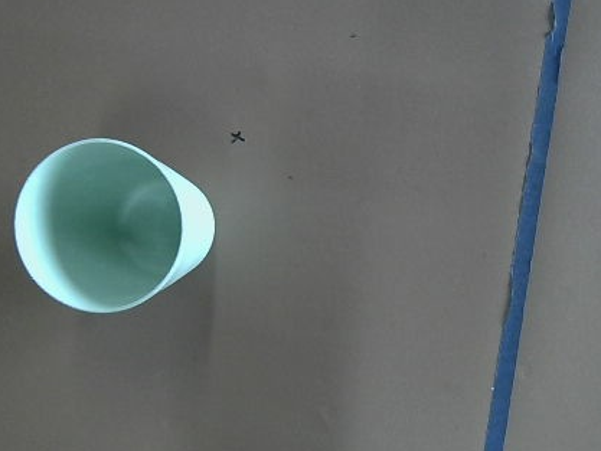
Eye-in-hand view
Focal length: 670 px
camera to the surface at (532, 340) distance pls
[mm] 350 mm.
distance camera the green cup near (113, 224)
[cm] 37.7 cm.
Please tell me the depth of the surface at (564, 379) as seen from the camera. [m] 0.347 m.
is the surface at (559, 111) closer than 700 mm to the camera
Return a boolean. True
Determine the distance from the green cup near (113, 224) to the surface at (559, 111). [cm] 25.0 cm.
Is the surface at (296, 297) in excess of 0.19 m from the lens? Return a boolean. True
